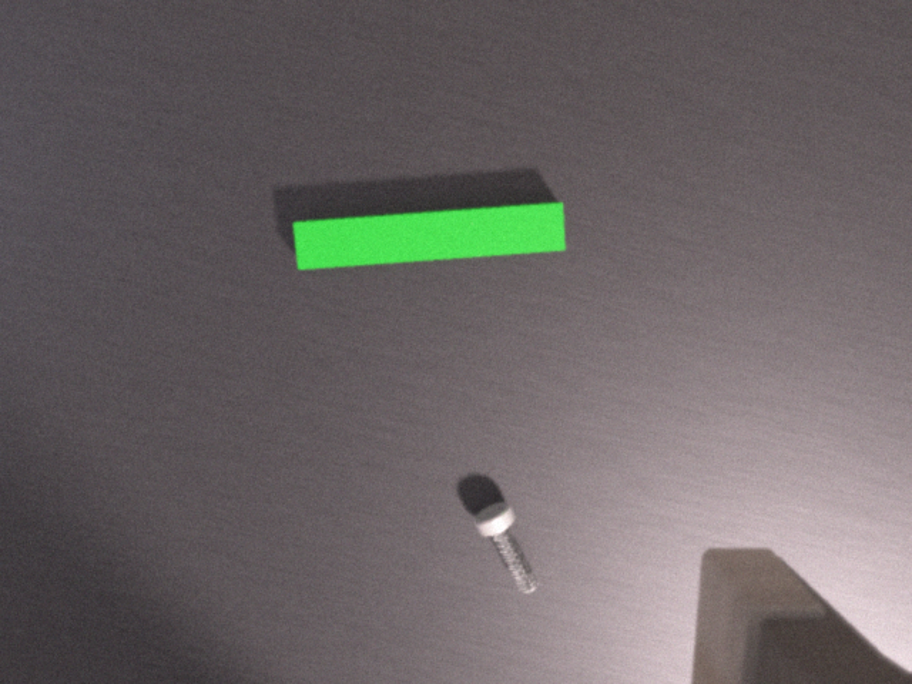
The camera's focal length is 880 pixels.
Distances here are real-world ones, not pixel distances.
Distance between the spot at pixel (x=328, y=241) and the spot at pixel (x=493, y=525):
121 mm
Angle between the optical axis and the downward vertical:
11°
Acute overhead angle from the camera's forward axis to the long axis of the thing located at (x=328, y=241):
87°
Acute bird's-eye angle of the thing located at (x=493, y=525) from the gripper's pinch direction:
63°
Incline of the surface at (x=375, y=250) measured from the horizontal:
0°
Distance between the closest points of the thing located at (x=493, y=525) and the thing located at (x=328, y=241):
96 mm
